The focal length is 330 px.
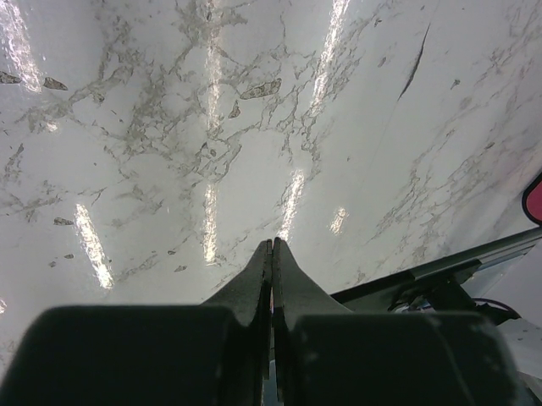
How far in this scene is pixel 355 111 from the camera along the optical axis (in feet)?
0.789

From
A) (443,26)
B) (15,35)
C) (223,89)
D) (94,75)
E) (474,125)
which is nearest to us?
(15,35)

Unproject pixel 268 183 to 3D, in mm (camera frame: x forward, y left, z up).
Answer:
(256, 6, 16)

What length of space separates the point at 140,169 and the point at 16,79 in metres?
0.074

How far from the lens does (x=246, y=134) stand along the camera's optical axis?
0.711 feet

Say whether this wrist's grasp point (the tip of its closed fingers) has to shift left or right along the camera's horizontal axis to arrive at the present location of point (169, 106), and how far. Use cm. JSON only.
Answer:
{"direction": "left", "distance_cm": 5.7}

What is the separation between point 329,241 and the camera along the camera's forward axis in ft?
1.168

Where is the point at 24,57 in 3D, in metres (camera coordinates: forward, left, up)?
(0.142, 0.108, 0.064)

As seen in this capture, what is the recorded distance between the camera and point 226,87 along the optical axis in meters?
0.189

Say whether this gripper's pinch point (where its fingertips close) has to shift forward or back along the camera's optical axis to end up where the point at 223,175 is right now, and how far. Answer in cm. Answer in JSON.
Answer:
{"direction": "forward", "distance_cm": 8.3}

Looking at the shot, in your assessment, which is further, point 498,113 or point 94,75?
point 498,113

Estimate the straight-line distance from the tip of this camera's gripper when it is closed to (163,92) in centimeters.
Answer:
10.1

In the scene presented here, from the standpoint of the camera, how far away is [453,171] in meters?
0.359

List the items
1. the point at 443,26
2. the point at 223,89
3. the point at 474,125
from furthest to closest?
the point at 474,125 > the point at 443,26 > the point at 223,89

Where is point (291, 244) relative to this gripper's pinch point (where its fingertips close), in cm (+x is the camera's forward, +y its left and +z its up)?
(18.0, -1.7, -2.1)

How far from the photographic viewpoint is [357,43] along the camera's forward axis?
0.203 m

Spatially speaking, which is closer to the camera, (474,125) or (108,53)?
(108,53)

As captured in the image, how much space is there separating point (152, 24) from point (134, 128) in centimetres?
5.6

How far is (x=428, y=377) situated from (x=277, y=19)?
0.184m

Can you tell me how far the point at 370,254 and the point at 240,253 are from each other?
0.629ft

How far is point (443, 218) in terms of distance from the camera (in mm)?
435

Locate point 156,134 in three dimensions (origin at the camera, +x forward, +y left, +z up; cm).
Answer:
(19.1, 6.9, 4.0)

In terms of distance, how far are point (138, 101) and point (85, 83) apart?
26 millimetres

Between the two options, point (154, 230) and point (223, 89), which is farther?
point (154, 230)

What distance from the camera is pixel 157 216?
23.4 cm

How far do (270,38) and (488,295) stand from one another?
0.947 meters

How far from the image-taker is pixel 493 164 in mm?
386
